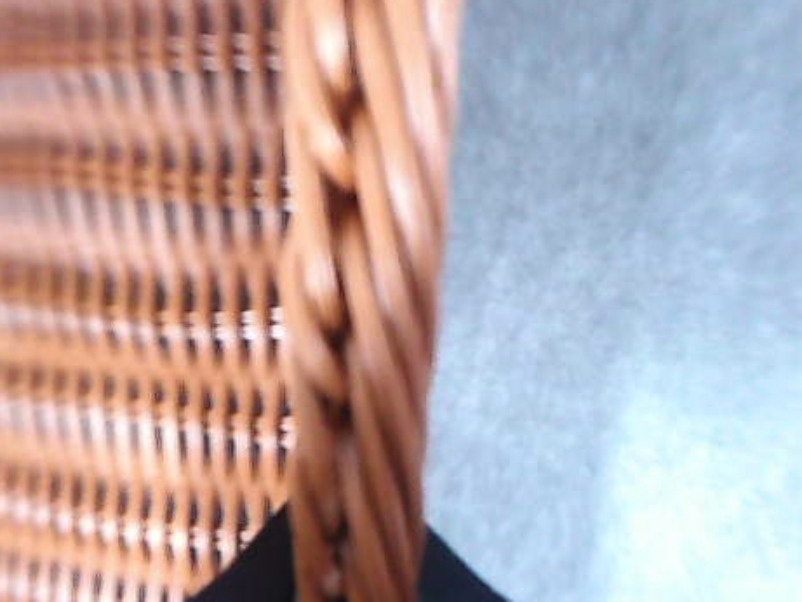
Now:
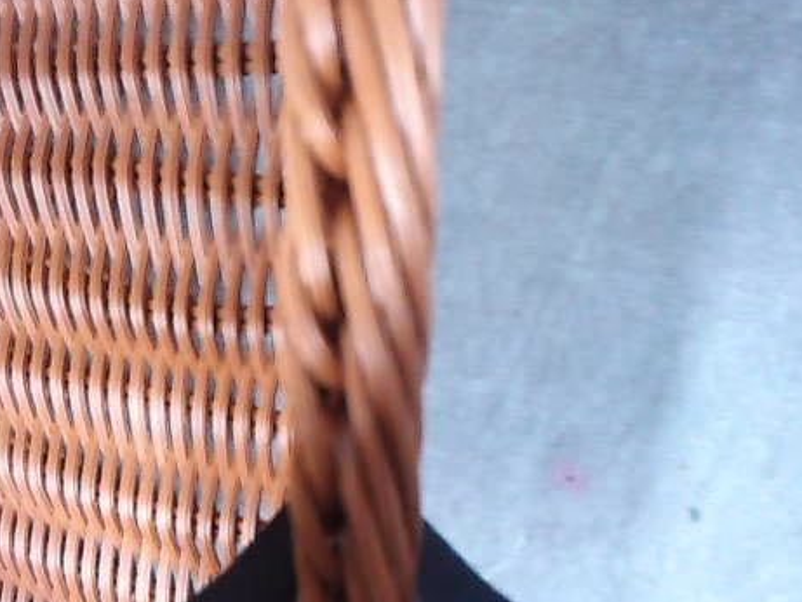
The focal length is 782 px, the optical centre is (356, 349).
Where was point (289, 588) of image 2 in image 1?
on the gripper
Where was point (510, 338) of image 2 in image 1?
hidden
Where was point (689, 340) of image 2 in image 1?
[646, 513]
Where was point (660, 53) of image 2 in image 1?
[560, 104]
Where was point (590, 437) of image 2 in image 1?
out of view
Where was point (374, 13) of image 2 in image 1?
moved
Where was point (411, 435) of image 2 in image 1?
moved
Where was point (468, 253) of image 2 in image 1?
hidden
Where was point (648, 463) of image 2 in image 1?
out of view
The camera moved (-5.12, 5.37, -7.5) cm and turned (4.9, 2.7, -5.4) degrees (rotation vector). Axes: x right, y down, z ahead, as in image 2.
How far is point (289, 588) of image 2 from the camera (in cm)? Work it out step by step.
In image 1: it moves with the camera, so can't triangulate
Depth by eye ≈ 9.1 cm
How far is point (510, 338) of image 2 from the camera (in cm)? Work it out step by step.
In image 1: hidden, so can't triangulate
Depth by eye ≈ 23.9 cm
